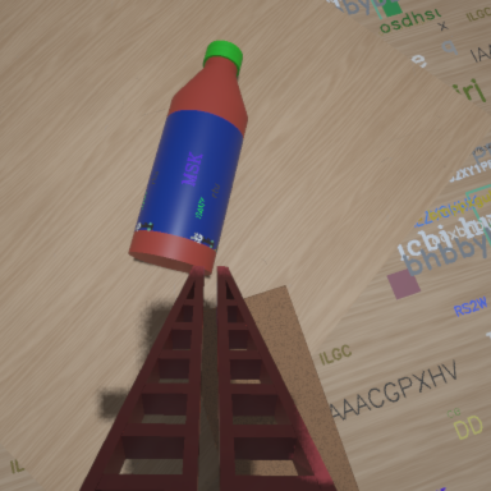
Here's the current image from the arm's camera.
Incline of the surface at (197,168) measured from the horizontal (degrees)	11
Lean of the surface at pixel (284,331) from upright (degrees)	90
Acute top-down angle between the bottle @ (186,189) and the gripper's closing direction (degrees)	77
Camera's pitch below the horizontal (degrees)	77
